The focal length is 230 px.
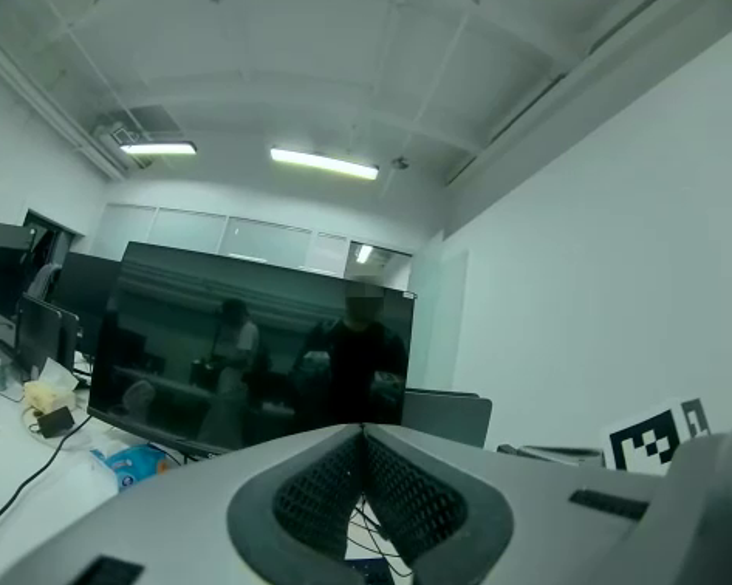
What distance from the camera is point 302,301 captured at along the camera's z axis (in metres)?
0.461

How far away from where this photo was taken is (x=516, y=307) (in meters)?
1.877

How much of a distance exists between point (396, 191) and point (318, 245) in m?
1.717

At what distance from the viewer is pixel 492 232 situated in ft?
7.896

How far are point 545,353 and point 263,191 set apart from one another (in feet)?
13.976

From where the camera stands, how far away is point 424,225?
13.116 feet

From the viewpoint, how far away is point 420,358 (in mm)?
3139

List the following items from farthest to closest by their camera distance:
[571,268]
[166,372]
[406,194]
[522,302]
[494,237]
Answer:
[406,194], [494,237], [522,302], [571,268], [166,372]

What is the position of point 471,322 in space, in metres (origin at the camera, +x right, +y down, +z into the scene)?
(1.166, 0.322, 2.445)

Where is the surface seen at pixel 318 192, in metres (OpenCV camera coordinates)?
(-0.788, -1.669, 3.725)

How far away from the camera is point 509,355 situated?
180.7 centimetres

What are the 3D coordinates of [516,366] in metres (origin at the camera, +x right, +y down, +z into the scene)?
(1.267, 0.599, 1.712)

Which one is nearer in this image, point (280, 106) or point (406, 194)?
point (280, 106)

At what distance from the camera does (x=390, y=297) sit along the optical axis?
50.1 centimetres

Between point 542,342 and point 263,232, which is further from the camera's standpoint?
point 263,232

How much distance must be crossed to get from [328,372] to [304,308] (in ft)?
0.447

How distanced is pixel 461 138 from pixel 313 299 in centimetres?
369.1

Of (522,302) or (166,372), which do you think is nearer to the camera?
(166,372)

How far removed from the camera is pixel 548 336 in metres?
1.481

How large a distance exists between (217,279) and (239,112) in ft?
13.726

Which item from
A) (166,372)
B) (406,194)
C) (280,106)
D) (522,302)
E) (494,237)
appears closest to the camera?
(166,372)

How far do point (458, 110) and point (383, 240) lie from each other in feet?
7.275

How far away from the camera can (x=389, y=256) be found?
393.0cm
